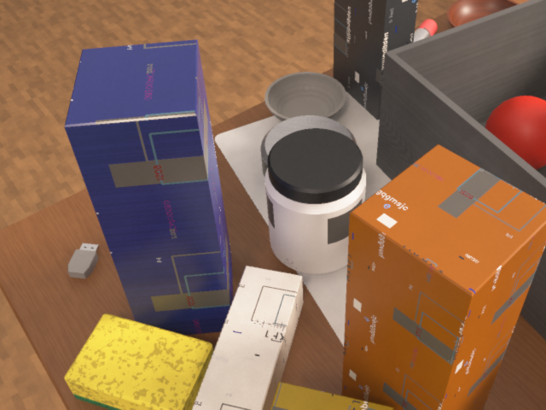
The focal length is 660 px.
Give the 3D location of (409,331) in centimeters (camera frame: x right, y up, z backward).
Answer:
(6.6, -6.2, -32.0)

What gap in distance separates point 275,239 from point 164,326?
107mm

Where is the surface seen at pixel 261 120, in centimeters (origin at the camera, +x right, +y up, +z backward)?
(-1.2, 8.5, -65.9)

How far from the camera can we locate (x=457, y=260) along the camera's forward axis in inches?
11.00

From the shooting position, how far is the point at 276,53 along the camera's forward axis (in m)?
2.411

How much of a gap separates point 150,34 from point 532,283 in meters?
2.304

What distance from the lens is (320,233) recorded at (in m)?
0.479

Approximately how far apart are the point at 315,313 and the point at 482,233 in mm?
227

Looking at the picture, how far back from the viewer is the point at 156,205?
0.388m

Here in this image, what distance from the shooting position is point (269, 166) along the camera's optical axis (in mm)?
473

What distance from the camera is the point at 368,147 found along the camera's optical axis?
2.039 ft

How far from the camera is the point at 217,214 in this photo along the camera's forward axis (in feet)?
1.407

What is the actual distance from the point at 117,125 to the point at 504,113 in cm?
34.8

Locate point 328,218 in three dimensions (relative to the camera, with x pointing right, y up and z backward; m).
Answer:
(0.039, -0.009, -0.468)

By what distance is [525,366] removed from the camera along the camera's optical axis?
456 mm

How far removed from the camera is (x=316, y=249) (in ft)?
1.617
